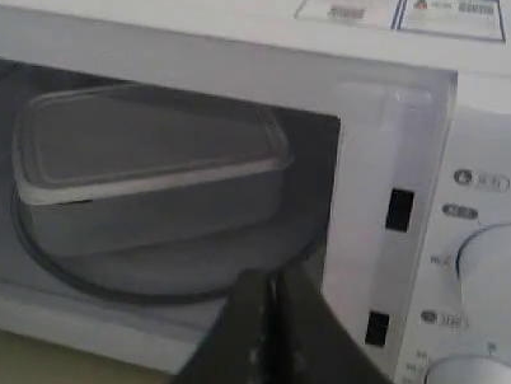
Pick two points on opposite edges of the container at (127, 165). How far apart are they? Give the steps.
Physical span ≈ 18.5 cm
Opposite edges: (15, 181), (287, 142)
Span in the image = √((287 − 15)² + (181 − 142)²) = 275 px
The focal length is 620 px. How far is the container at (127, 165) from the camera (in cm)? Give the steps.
Depth = focal length × physical span ÷ span in the image = 620 × 18.5 ÷ 275 = 41.7 cm
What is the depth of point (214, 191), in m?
0.459
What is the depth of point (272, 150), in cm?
44.9
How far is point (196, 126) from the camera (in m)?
0.479
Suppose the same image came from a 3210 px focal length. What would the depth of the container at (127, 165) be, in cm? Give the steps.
Depth = focal length × physical span ÷ span in the image = 3210 × 18.5 ÷ 275 = 215.9 cm
